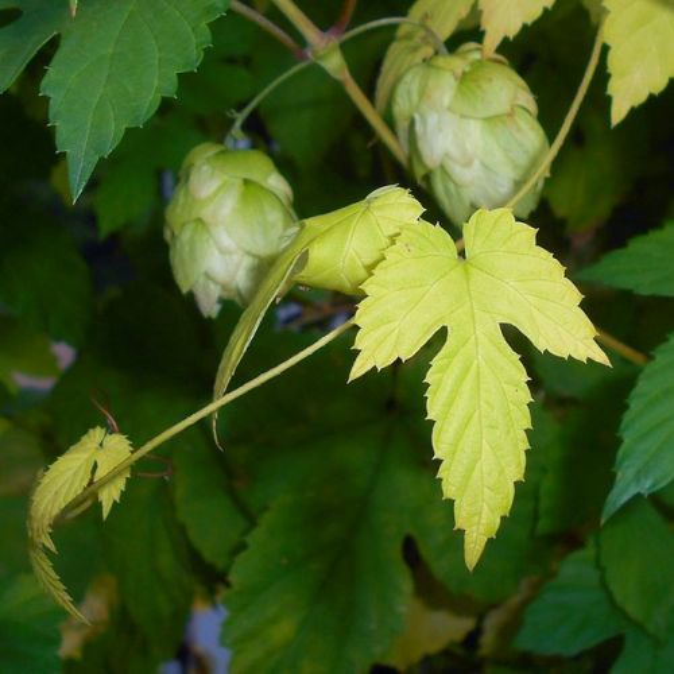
Query: Length of the straight line joining the yellow-green maple-shaped leaf at [472, 349] and the spot at [197, 197] (centimeters)? Just the number.
Result: 7.8
Query: What is the true 3D distance from the thin stem at [202, 414] to the green hop cone at [469, 131] (centimeters)? Just the number.
Result: 8.1
Query: I need the actual distance from the spot at [268, 223] to the spot at [88, 18], not the on-screen one. In centimeters, please. Just the number.
Result: 5.4
